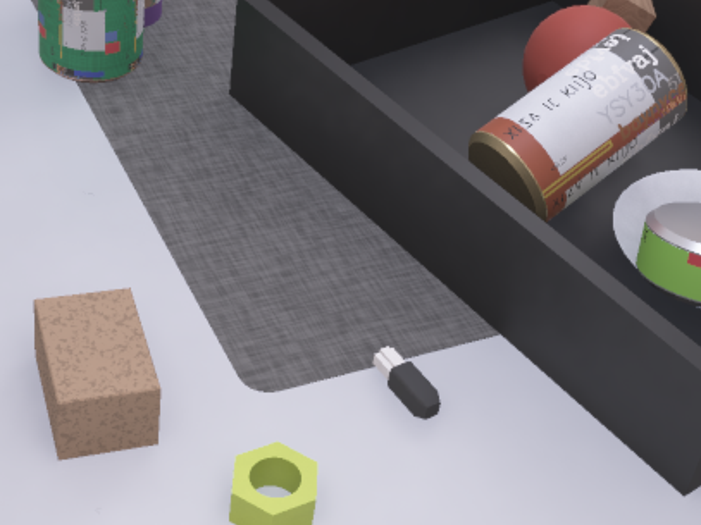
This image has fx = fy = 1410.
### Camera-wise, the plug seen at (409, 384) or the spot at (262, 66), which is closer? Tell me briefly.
Pretty sure it's the plug seen at (409, 384).

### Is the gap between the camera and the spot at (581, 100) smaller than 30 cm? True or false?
false

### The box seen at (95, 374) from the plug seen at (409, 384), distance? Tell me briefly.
15.8 cm

